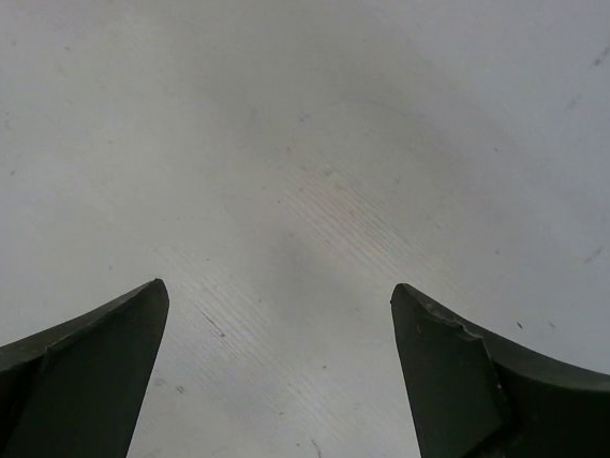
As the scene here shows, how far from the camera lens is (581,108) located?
0.285 meters

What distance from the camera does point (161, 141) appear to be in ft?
0.940

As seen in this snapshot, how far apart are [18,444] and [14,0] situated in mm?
331

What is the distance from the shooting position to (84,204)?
11.26 inches

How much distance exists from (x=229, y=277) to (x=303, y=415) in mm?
107

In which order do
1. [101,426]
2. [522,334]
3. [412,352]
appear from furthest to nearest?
[522,334]
[412,352]
[101,426]

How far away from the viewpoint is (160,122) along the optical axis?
0.287 meters

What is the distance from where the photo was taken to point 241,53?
0.944 ft

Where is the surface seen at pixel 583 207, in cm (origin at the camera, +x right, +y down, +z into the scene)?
(18.7, -1.4, 28.3)

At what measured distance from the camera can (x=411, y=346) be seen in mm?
126

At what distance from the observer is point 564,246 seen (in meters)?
0.283

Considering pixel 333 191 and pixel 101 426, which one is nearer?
pixel 101 426

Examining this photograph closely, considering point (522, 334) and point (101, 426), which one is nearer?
point (101, 426)

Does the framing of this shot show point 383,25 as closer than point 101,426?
No

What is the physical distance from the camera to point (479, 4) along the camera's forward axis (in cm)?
28.7

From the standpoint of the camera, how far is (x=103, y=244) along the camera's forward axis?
0.285m

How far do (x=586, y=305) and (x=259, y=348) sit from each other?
0.730 ft

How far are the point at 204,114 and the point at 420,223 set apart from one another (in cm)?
16.4

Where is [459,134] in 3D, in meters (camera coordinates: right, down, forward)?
(0.103, -0.063, 0.285)

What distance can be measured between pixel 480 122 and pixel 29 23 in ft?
1.038

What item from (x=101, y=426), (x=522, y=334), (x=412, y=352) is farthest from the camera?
(x=522, y=334)

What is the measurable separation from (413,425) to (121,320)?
0.237m

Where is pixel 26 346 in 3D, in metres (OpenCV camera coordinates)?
(-0.058, 0.025, 0.085)
